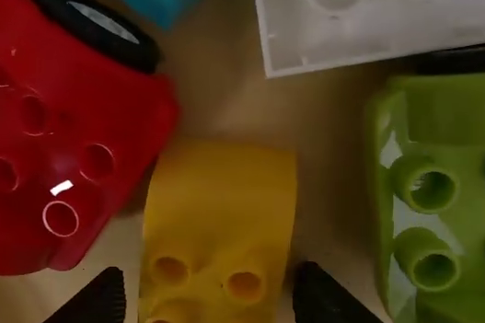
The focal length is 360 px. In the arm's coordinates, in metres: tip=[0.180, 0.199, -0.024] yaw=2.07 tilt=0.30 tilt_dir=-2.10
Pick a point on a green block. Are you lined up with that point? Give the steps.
Green block: at (449, 197)
Spot straight below the gripper: (210, 284)
Error right in the image ≈ 0.046 m
Error up in the image ≈ 0.032 m
Image right, in the arm's axes = (cos(yaw), sin(yaw)) = (cos(2.07), sin(2.07)) = (-0.479, 0.878)
Image up, in the arm's axes = (-sin(yaw), cos(yaw)) = (-0.878, -0.479)
Move = error right × image right + error up × image up = 0.046 × (-0.479, 0.878) + 0.032 × (-0.878, -0.479) = (-0.050, 0.025) m
Goal = tip + move = (0.180, 0.199) + (-0.050, 0.025) = (0.130, 0.224) m
Distance to move = √((-0.050)² + 0.025²) = 0.056 m
Lined up (within 0.02 m)? 0.056 ≥ 0.02, so no
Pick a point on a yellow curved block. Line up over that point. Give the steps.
Yellow curved block: at (219, 207)
Spot straight below the gripper: (210, 284)
Error right in the image ≈ 0.004 m
Error up in the image ≈ 0.026 m
Image right, in the arm's axes = (cos(yaw), sin(yaw)) = (cos(2.07), sin(2.07)) = (-0.479, 0.878)
Image up, in the arm's axes = (-sin(yaw), cos(yaw)) = (-0.878, -0.479)
Move = error right × image right + error up × image up = 0.004 × (-0.479, 0.878) + 0.026 × (-0.878, -0.479) = (-0.025, -0.009) m
Goal = tip + move = (0.180, 0.199) + (-0.025, -0.009) = (0.155, 0.190) m
Distance to move = √((-0.025)² + (-0.009)²) = 0.027 m
Already lined up (within 0.02 m)? 0.027 ≥ 0.02, so no
